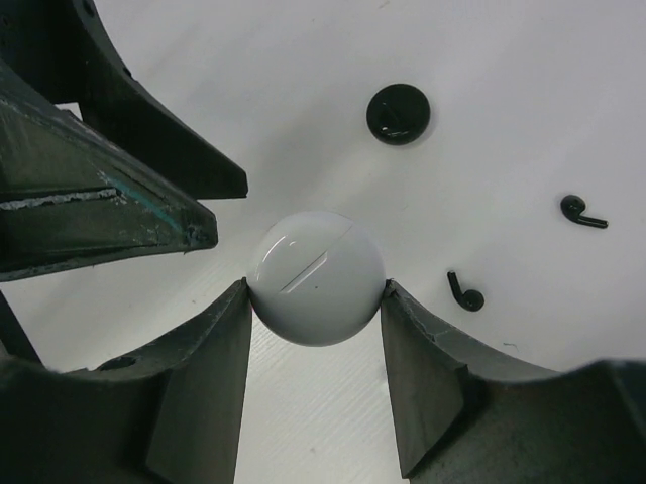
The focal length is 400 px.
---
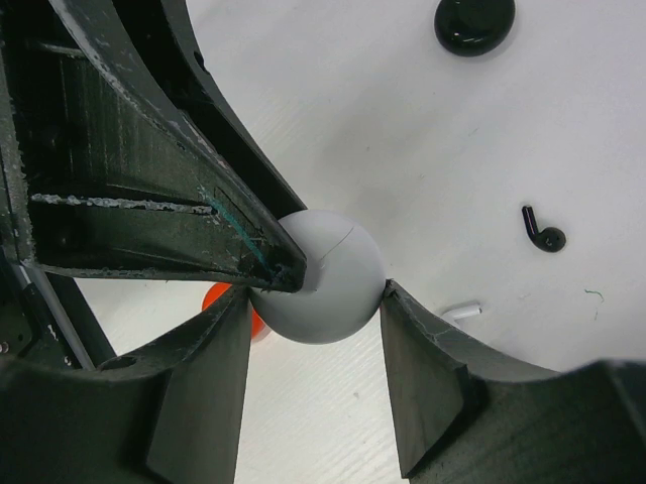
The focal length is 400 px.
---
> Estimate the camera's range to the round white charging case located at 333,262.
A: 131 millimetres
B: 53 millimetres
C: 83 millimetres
A
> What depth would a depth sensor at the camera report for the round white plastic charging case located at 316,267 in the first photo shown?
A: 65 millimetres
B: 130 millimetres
B
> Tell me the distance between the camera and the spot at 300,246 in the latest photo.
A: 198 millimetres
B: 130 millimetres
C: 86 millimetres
B
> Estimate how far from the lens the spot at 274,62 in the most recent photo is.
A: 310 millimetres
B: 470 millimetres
A
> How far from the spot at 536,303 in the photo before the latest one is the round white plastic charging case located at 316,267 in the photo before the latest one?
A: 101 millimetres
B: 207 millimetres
B
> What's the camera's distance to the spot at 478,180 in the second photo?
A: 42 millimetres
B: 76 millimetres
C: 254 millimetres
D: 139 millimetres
C
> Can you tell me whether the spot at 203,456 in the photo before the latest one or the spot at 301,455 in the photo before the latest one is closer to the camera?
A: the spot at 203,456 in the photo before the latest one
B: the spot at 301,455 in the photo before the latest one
A
